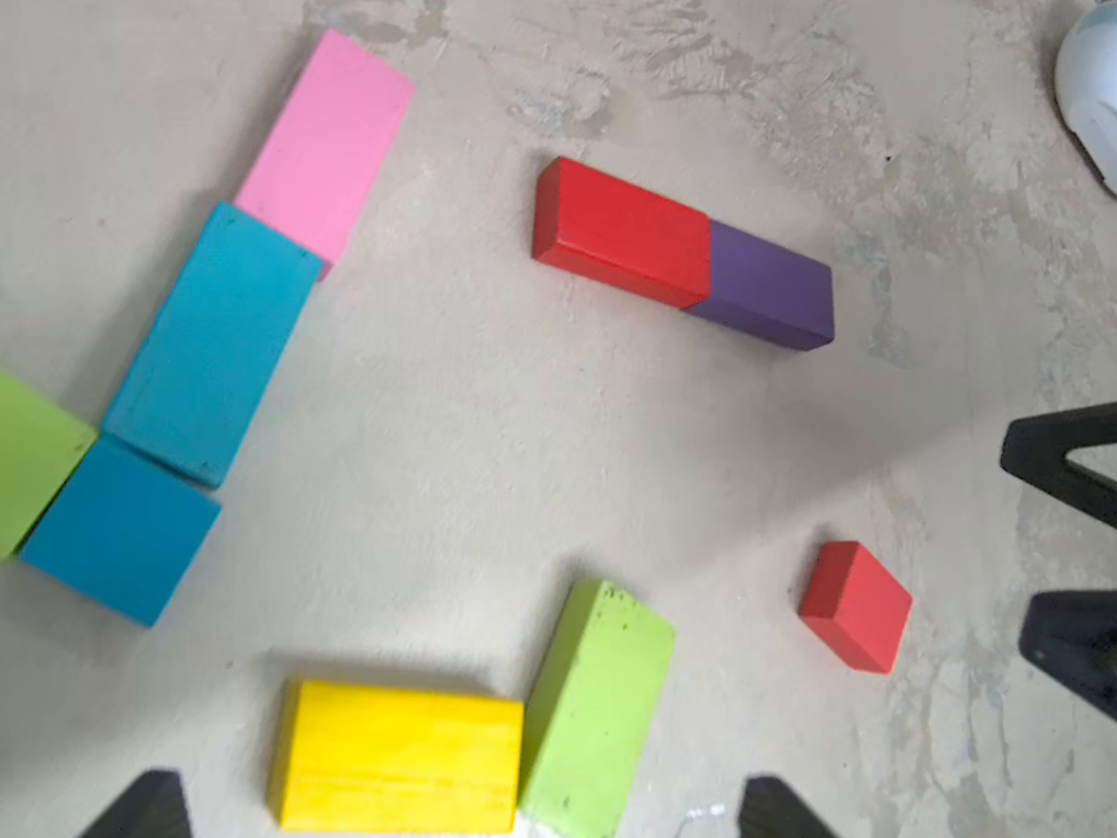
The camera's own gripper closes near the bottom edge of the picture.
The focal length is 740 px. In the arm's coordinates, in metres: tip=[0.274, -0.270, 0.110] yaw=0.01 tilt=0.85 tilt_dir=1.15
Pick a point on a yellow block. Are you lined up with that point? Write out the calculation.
Yellow block: at (397, 757)
Spot straight below the gripper: (317, 734)
Error right in the image: about 0.020 m
Error up in the image: about -0.005 m
Image right, in the arm's axes = (cos(yaw), sin(yaw)) = (cos(0.01), sin(0.01)) = (1.000, 0.010)
Image up, in the arm's axes = (-sin(yaw), cos(yaw)) = (-0.010, 1.000)
Move = error right * image right + error up * image up = 0.020 * (1.000, 0.010) + (-0.005) * (-0.010, 1.000) = (0.020, -0.005) m
Target = tip + move = (0.274, -0.270) + (0.020, -0.005) = (0.294, -0.275) m
Distance to move = sqrt(0.020^2 + (-0.005)^2) = 0.021 m
Lined up (within 0.02 m)? 0.021 >= 0.02, so no
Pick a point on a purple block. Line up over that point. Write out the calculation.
Purple block: at (764, 287)
Spot straight below the gripper: (317, 734)
Error right in the image: about 0.150 m
Error up in the image: about 0.130 m
Image right, in the arm's axes = (cos(yaw), sin(yaw)) = (cos(0.01), sin(0.01)) = (1.000, 0.010)
Image up, in the arm's axes = (-sin(yaw), cos(yaw)) = (-0.010, 1.000)
Move = error right * image right + error up * image up = 0.150 * (1.000, 0.010) + 0.130 * (-0.010, 1.000) = (0.149, 0.132) m
Target = tip + move = (0.274, -0.270) + (0.149, 0.132) = (0.423, -0.138) m
Distance to move = sqrt(0.149^2 + 0.132^2) = 0.199 m
Lined up to begin with (within 0.02 m)? 0.199 >= 0.02, so no
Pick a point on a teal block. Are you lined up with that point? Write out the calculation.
Teal block: at (212, 344)
Spot straight below the gripper: (317, 734)
Error right in the image: about -0.030 m
Error up in the image: about 0.081 m
Image right, in the arm's axes = (cos(yaw), sin(yaw)) = (cos(0.01), sin(0.01)) = (1.000, 0.010)
Image up, in the arm's axes = (-sin(yaw), cos(yaw)) = (-0.010, 1.000)
Move = error right * image right + error up * image up = -0.030 * (1.000, 0.010) + 0.081 * (-0.010, 1.000) = (-0.031, 0.081) m
Target = tip + move = (0.274, -0.270) + (-0.031, 0.081) = (0.243, -0.189) m
Distance to move = sqrt((-0.031)^2 + 0.081^2) = 0.087 m
Lined up (within 0.02 m)? 0.087 >= 0.02, so no
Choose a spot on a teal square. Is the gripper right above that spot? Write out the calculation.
Teal square: at (122, 534)
Spot straight below the gripper: (317, 734)
Error right in the image: about -0.045 m
Error up in the image: about 0.039 m
Image right, in the arm's axes = (cos(yaw), sin(yaw)) = (cos(0.01), sin(0.01)) = (1.000, 0.010)
Image up, in the arm's axes = (-sin(yaw), cos(yaw)) = (-0.010, 1.000)
Move = error right * image right + error up * image up = -0.045 * (1.000, 0.010) + 0.039 * (-0.010, 1.000) = (-0.045, 0.039) m
Target = tip + move = (0.274, -0.270) + (-0.045, 0.039) = (0.229, -0.231) m
Distance to move = sqrt((-0.045)^2 + 0.039^2) = 0.060 m
Lined up (within 0.02 m)? 0.060 >= 0.02, so no
